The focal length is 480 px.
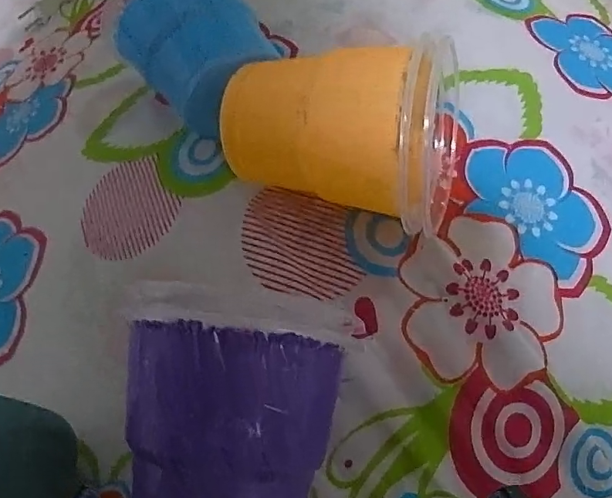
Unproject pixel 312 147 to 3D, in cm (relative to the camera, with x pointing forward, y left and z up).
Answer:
(16.2, -0.2, 3.5)

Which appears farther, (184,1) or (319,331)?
(184,1)

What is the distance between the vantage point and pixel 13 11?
0.35 metres

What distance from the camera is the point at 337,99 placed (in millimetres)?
153

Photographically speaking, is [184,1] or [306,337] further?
[184,1]

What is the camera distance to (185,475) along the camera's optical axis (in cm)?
10.6

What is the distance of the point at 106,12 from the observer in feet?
1.02

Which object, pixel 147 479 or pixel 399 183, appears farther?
pixel 399 183

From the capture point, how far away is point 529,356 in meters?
0.17

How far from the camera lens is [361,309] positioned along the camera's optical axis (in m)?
0.18

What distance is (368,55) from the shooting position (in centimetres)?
15.5

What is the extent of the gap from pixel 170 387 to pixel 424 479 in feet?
0.32

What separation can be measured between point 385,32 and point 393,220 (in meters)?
0.13

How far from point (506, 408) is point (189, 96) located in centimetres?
17.8

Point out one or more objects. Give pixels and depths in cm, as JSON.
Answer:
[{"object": "orange cup", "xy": [326, 130], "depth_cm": 15.6}, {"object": "purple cup", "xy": [226, 445], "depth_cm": 10.7}]

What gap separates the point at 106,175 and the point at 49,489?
157mm

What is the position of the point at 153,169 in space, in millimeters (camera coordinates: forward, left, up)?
(227, 74, 42)

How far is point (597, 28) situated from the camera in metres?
0.26
